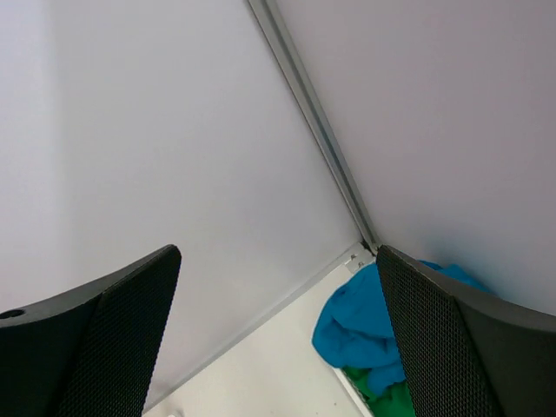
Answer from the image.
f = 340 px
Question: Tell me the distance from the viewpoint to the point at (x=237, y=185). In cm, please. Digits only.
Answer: 59.6

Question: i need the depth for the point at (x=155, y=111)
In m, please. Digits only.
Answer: 0.485

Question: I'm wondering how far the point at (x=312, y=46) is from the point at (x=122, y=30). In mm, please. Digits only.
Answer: 251

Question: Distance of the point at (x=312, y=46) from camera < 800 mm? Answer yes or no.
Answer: yes

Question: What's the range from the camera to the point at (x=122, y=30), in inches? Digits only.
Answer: 16.8

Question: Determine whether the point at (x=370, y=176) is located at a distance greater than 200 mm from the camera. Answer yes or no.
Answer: yes

